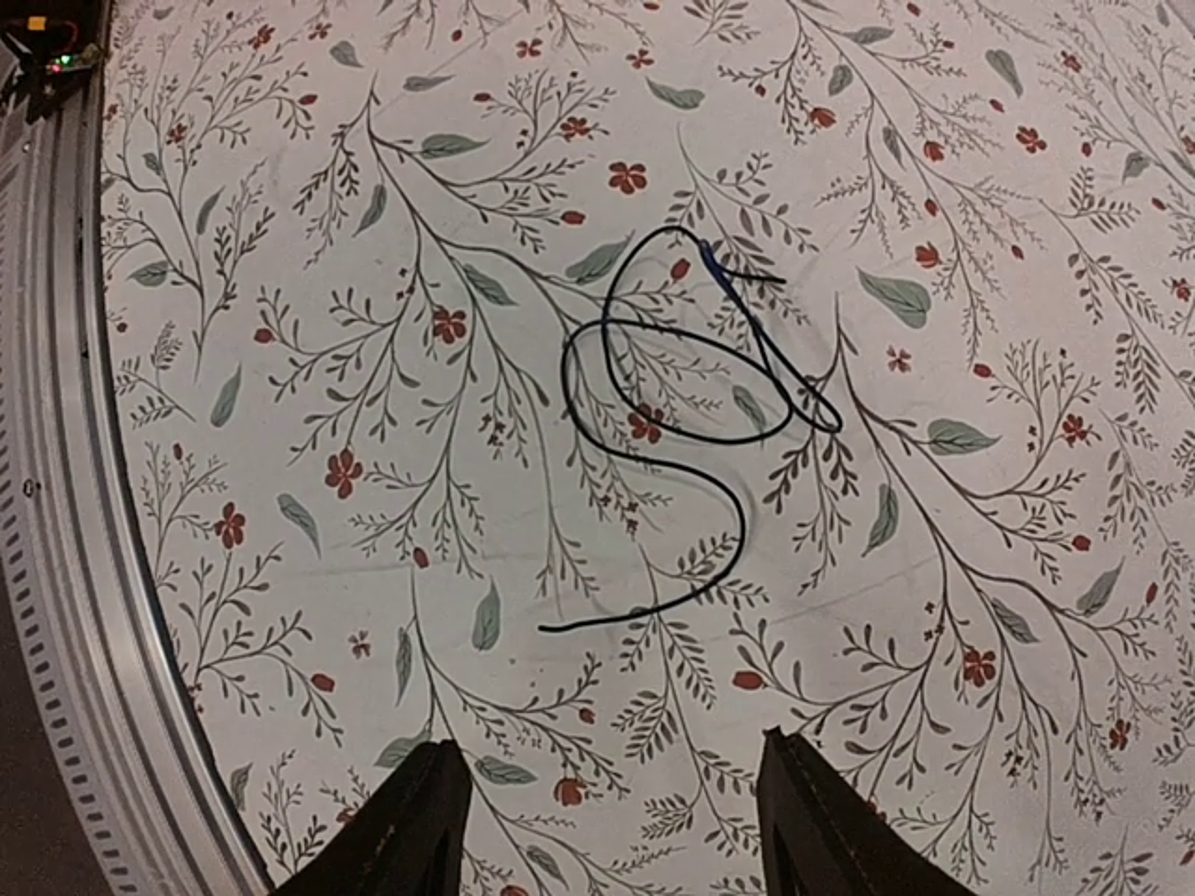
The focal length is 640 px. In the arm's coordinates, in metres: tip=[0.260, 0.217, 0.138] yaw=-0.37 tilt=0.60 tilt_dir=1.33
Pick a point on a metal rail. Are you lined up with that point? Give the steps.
Metal rail: pixel (75, 560)
Where the gripper would land if lowered straight down: (639, 643)
Error right in the picture: about -0.292 m
Error up in the picture: about 0.023 m
Picture right, in the arm's axes = (cos(yaw), sin(yaw)) = (cos(-0.37), sin(-0.37)) = (0.932, -0.362)
Picture up, in the arm's axes = (-sin(yaw), cos(yaw)) = (0.362, 0.932)
Move = error right * picture right + error up * picture up = -0.292 * (0.932, -0.362) + 0.023 * (0.362, 0.932) = (-0.264, 0.127) m
New position = tip + move = (0.260, 0.217) + (-0.264, 0.127) = (-0.004, 0.344) m
Length of the move = sqrt((-0.264)^2 + 0.127^2) = 0.293 m
Lined up (within 0.02 m)? 0.293 >= 0.02, so no
